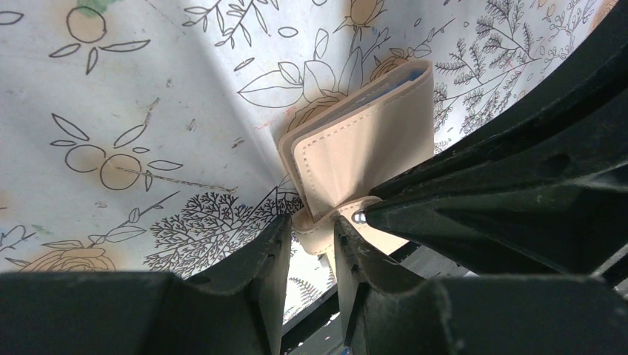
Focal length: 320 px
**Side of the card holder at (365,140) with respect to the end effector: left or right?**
Right, that's it.

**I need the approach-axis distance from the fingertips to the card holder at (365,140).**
18 mm ahead.

